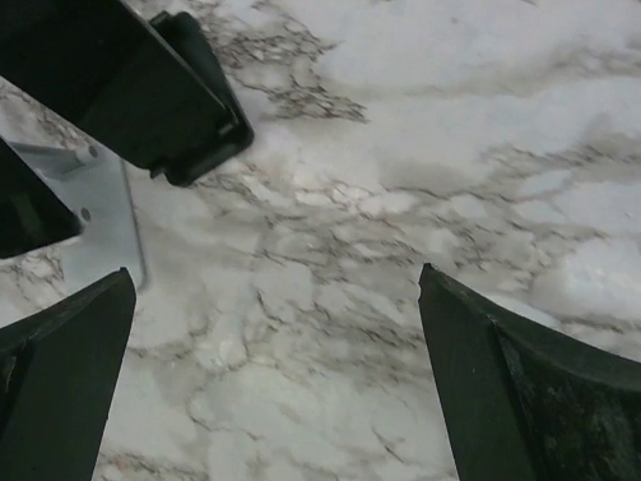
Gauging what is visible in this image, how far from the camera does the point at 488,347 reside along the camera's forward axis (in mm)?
98

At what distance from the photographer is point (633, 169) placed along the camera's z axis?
0.283 m

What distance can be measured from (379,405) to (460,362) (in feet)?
0.692

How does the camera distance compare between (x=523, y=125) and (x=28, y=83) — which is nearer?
(x=28, y=83)

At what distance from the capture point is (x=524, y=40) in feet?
0.980

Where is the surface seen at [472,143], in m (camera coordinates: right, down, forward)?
(0.091, -0.059, 0.304)

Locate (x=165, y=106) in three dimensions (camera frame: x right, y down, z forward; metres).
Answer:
(-0.094, -0.081, 0.294)

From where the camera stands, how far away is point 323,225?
1.067ft

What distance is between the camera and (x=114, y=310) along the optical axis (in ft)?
0.433

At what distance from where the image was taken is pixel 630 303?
28.1 cm

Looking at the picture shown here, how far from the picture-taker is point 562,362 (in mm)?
81

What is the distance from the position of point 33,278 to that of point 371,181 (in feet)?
0.895

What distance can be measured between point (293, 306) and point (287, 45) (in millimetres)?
177

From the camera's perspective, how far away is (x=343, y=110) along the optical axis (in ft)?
1.065

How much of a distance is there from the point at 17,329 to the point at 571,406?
0.326ft

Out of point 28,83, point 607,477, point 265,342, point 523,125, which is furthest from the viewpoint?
point 265,342

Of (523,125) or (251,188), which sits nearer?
(523,125)

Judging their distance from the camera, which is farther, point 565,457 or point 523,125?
point 523,125

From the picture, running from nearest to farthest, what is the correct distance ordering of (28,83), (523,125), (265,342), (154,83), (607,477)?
(607,477) → (28,83) → (154,83) → (523,125) → (265,342)

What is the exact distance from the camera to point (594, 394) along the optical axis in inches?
2.55

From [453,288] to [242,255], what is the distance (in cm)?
23.1

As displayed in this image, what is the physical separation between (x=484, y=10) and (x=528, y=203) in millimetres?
121

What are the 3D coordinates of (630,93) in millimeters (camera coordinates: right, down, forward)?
(174, -83, 284)
